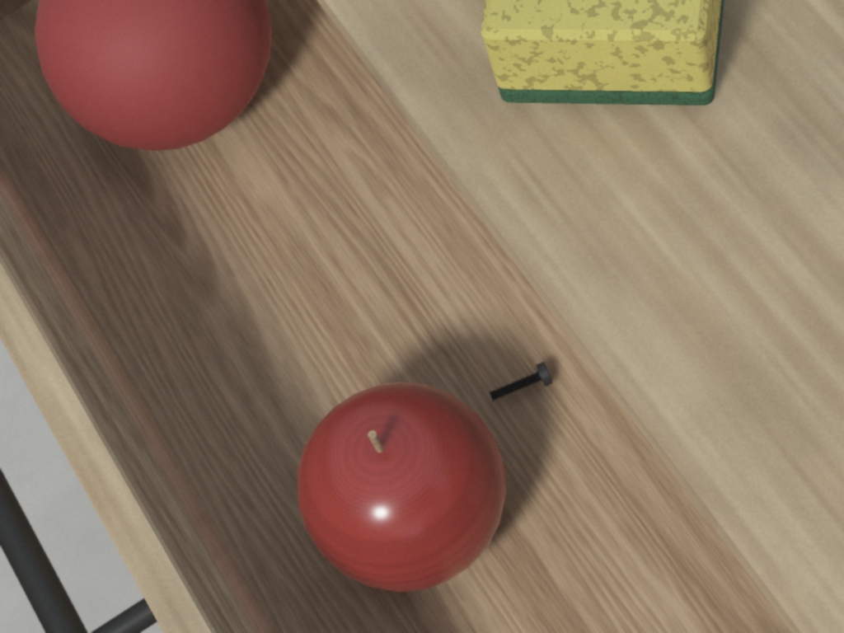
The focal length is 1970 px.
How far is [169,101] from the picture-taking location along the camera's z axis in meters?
0.651

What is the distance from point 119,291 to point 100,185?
4.5 cm

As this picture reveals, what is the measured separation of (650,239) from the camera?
1.742 feet

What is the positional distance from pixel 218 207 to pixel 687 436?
240 mm

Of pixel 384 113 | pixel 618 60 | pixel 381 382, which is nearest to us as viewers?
pixel 618 60

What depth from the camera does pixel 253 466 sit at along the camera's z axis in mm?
637

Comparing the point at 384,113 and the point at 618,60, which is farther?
the point at 384,113

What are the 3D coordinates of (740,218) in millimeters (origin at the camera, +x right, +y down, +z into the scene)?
(85, -26, 528)

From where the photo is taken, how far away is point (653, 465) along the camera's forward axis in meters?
0.609

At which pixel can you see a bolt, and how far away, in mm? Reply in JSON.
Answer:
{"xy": [524, 382], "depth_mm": 626}

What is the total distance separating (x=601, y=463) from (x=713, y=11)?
6.00 inches

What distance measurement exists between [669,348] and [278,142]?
223 mm

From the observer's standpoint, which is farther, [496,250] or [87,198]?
[87,198]

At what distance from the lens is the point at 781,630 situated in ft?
1.894

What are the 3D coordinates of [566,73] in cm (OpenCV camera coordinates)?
(4.0, -6.7, 54.1)

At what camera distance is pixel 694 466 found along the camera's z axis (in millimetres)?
499

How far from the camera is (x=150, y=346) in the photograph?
666mm

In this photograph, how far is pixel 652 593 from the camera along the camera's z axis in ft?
1.938
